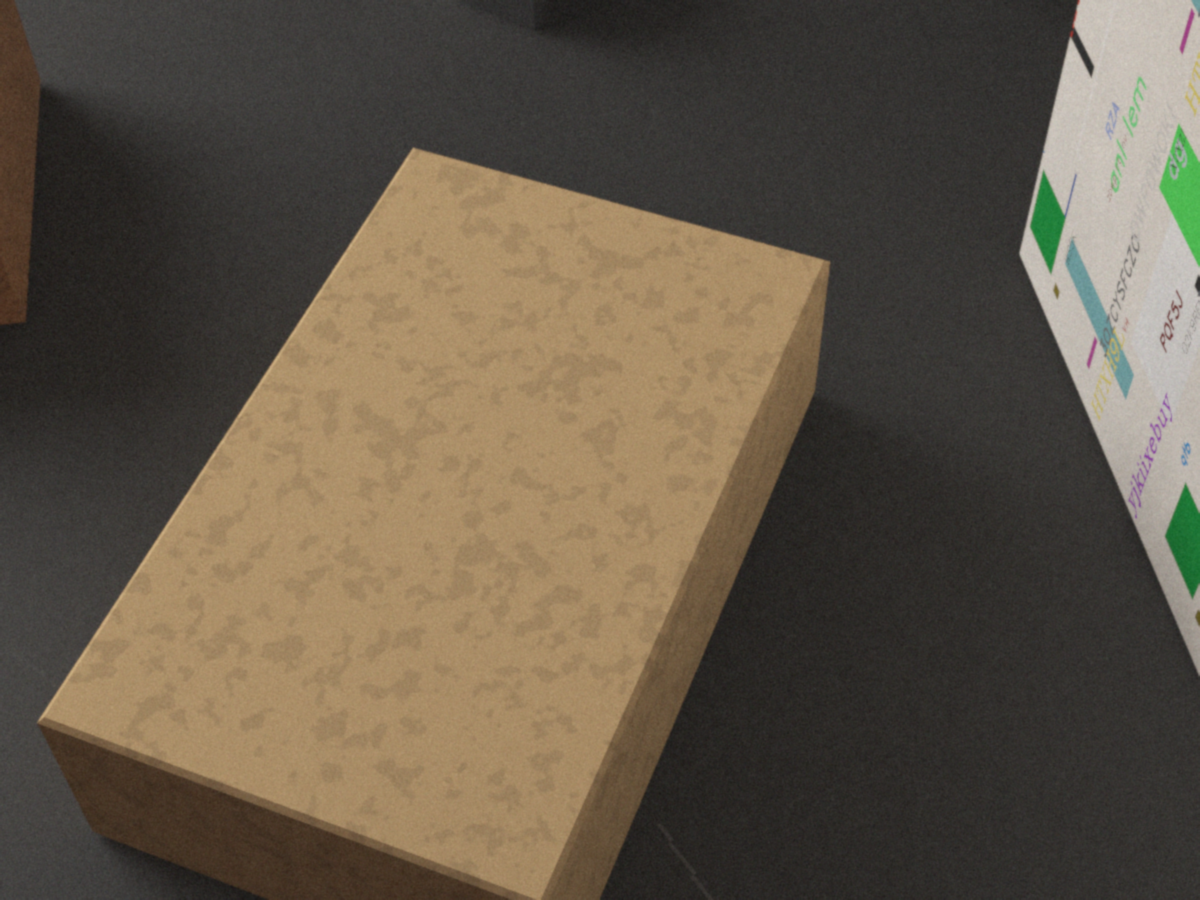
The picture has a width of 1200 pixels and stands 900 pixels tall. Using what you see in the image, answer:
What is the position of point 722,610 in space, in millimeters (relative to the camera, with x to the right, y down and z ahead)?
(19, 25, 291)

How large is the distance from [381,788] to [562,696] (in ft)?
0.086

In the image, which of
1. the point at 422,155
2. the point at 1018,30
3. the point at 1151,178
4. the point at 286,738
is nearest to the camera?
the point at 286,738

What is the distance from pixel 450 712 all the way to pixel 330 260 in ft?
0.393

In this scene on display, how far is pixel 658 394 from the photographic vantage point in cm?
27.5

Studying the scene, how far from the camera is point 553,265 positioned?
291 mm

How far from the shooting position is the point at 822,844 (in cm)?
26.7

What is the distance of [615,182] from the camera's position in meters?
0.348

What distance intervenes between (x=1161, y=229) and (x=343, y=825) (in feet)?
0.468

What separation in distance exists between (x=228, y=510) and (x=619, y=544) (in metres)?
0.055

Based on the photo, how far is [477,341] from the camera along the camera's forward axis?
11.08 inches

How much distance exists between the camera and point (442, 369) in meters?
0.278

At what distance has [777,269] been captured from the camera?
0.950 feet

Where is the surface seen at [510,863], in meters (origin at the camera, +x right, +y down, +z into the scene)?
(-0.011, 0.051, 0.230)

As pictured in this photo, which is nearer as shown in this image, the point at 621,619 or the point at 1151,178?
the point at 621,619

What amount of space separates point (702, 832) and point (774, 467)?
0.061 metres

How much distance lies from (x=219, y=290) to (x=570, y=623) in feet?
0.380

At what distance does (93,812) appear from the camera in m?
0.262

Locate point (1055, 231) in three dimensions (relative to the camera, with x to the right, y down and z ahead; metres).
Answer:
(0.076, -0.037, 0.315)

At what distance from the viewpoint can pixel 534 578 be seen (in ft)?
0.838

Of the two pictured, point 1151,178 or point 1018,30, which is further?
point 1018,30

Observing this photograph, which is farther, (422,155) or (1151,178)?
(422,155)

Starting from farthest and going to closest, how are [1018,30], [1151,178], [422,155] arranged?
[1018,30] > [422,155] > [1151,178]
